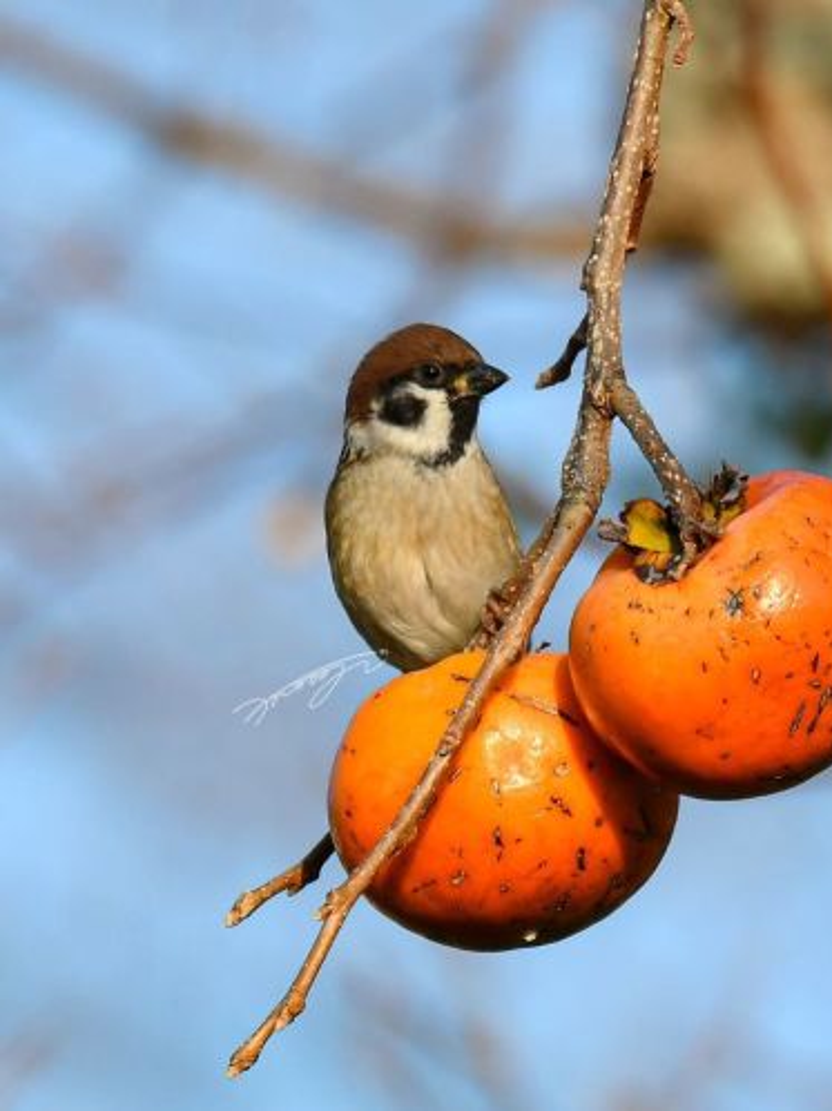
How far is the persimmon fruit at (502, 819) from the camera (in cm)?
412.1
